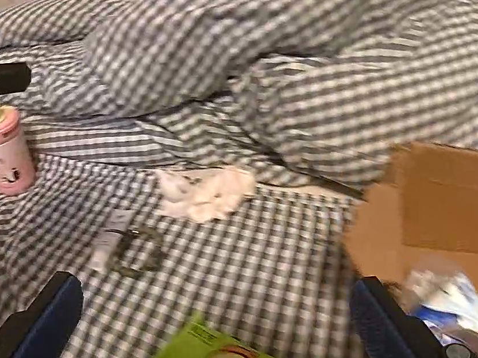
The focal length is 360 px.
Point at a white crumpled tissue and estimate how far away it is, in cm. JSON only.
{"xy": [209, 192], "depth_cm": 46.7}
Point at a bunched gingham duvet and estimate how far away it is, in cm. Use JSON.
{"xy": [276, 46], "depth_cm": 43.7}
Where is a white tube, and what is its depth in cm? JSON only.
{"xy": [104, 250], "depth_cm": 41.9}
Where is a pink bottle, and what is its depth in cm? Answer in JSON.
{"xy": [6, 152], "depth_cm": 50.7}
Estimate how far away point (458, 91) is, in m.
0.38
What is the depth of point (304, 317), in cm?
34.1
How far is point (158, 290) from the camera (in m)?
0.39
